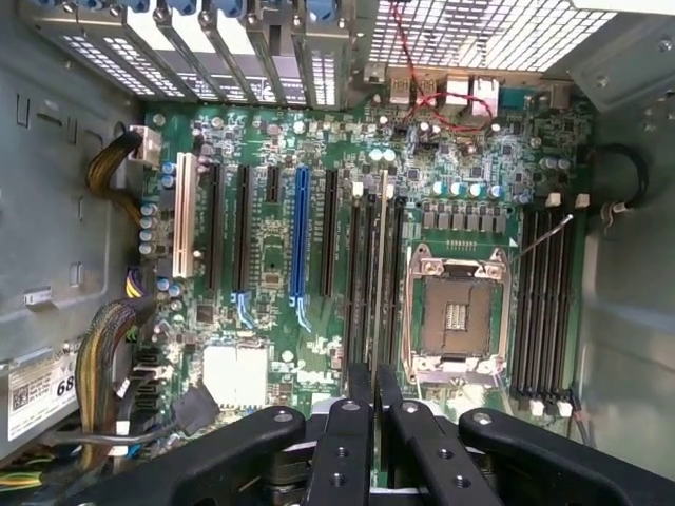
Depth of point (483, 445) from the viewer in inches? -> Around 3.8 inches
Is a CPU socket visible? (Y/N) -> Y
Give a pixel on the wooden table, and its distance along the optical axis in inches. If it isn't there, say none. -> none
